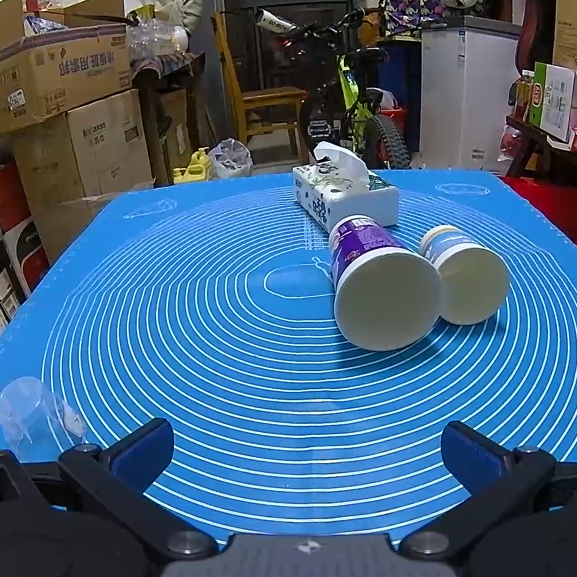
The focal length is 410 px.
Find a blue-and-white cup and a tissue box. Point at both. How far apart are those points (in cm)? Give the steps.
Blue-and-white cup: at (466, 275), depth ≈ 30.1 cm
Tissue box: at (345, 195), depth ≈ 43.1 cm
Offset in the image plane ≈ 13.2 cm
Depth offset = 43.1 - 30.1 = 13.0 cm
Distance = sqrt(offset in the image plane^2 + depth offset^2) = sqrt(13.2^2 + 13.0^2) = 18.5 cm
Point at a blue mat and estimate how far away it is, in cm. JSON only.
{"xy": [200, 318], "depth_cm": 35.2}
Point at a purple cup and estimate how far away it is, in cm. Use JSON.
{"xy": [378, 280], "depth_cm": 27.3}
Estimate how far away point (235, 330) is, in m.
0.336
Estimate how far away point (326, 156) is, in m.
0.468
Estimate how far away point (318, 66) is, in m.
1.384
